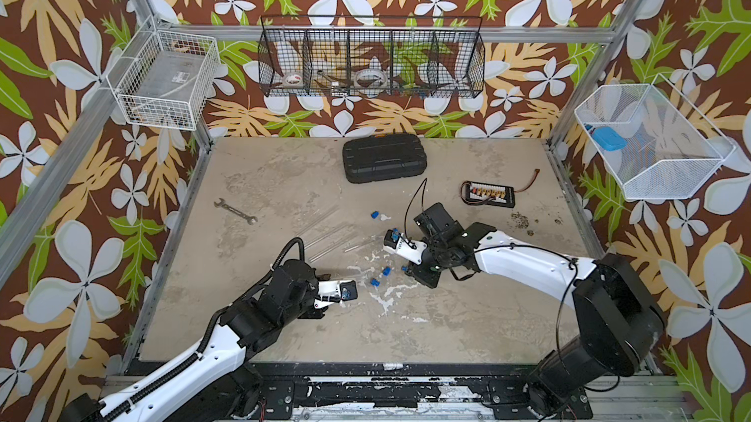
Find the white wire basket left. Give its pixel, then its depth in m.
(164, 76), 0.870 m
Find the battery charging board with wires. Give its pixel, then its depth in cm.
(473, 192), 107.9 cm
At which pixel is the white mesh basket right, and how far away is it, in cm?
(658, 148), 82.6 cm
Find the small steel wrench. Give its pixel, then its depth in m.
(221, 203), 1.076 m
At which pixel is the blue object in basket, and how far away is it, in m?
(609, 139), 0.872 m
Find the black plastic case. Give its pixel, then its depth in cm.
(378, 157), 110.2 cm
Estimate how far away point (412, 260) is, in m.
0.787
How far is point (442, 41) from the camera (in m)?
0.951
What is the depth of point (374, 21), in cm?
94.4
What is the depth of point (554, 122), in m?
1.213
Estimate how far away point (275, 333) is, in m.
0.604
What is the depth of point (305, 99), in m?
1.152
